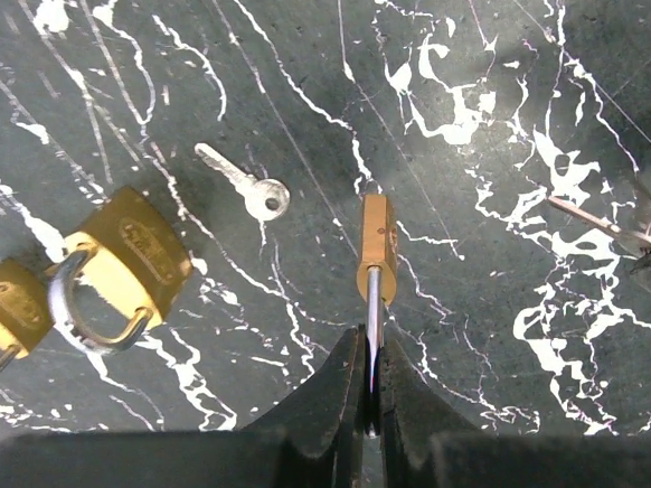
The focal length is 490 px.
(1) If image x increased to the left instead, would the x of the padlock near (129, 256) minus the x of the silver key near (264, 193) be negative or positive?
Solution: positive
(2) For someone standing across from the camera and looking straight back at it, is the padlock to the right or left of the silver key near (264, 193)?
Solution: right
